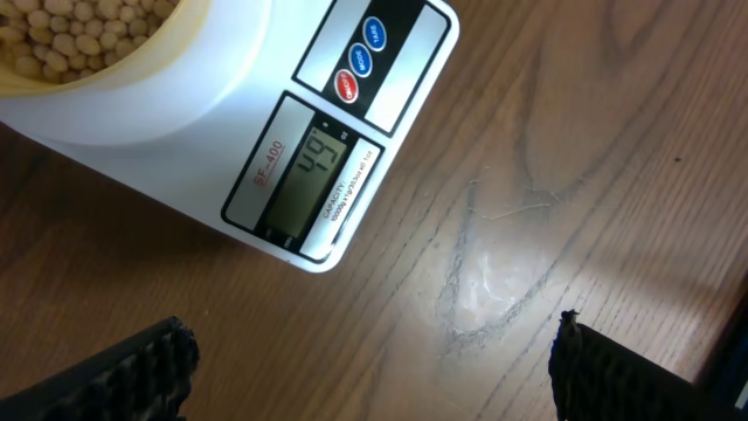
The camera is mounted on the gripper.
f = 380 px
does the gripper's pointing line pass within 3 centimeters of the scale located at [271, 170]
Nope
How far should I advance the hand so its fingertips are level with the scale located at [271, 170] in cm?
10.1 centimeters
